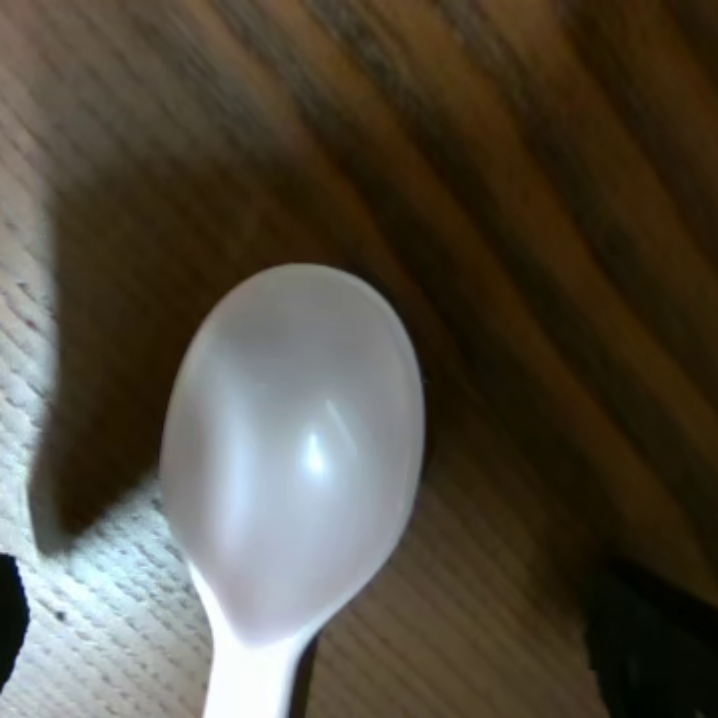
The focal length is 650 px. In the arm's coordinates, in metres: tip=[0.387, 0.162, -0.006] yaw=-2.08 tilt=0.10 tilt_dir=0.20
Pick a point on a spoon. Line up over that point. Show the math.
Spoon: pixel (296, 421)
Spot straight below the gripper: (292, 589)
Offset right in the image: about 0.001 m
Offset up in the image: about 0.031 m
Image right, in the arm's axes = (cos(yaw), sin(yaw)) = (cos(-2.08), sin(-2.08)) = (-0.487, -0.873)
Image up, in the arm's axes = (-sin(yaw), cos(yaw)) = (0.873, -0.487)
Move = offset right * image right + offset up * image up = 0.001 * (-0.487, -0.873) + 0.031 * (0.873, -0.487) = (0.027, -0.016) m
Target = tip + move = (0.387, 0.162) + (0.027, -0.016) = (0.414, 0.146) m
Distance to move = sqrt(0.027^2 + (-0.016)^2) = 0.031 m
Already lined up (within 0.02 m)? 0.031 >= 0.02, so no
